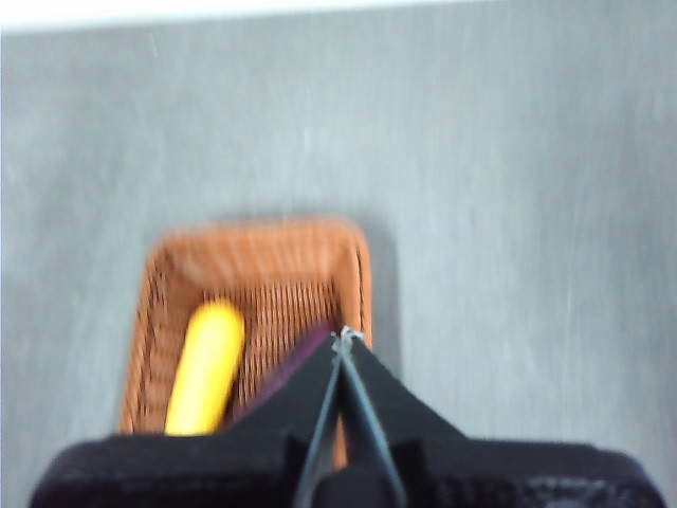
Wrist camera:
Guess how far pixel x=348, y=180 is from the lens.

48.8 cm

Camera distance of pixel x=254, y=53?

56.3 cm

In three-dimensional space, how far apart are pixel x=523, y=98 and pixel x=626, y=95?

10.4 cm

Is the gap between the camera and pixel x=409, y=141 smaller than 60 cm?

yep

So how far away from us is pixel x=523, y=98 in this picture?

50.5 cm

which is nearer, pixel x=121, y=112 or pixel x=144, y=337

pixel x=144, y=337

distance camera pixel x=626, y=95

49.5 cm

